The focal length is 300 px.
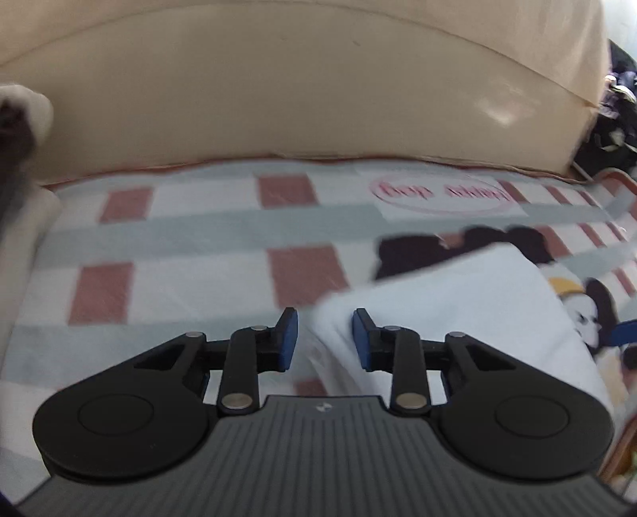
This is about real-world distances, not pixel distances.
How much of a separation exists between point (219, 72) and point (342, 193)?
0.800 feet

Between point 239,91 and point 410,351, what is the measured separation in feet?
1.278

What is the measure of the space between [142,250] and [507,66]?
0.607 m

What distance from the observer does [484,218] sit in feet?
1.436

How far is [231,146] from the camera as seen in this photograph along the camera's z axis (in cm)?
40.0

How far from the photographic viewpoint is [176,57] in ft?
0.939

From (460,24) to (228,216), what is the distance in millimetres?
445

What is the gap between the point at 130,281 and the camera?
24.9 cm

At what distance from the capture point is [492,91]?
0.387 metres

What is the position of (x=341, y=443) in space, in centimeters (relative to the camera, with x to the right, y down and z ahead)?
(0.4, 3.7, 5.2)

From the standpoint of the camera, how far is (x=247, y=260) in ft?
0.978

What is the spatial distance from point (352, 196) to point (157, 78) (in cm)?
33.0

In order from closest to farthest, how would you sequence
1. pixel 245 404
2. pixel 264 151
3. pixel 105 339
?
pixel 245 404 < pixel 105 339 < pixel 264 151

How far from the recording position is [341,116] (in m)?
0.401

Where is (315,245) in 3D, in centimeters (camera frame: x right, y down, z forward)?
(-0.9, -1.7, 33.2)

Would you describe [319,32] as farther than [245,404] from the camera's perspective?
Yes

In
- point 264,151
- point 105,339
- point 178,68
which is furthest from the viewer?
point 264,151

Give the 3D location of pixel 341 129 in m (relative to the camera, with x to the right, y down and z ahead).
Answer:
(0.027, -0.200, 0.417)

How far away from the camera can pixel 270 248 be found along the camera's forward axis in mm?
316

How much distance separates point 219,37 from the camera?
28.1cm

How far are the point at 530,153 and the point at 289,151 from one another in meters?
0.507

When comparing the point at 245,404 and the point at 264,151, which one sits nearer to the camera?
the point at 245,404
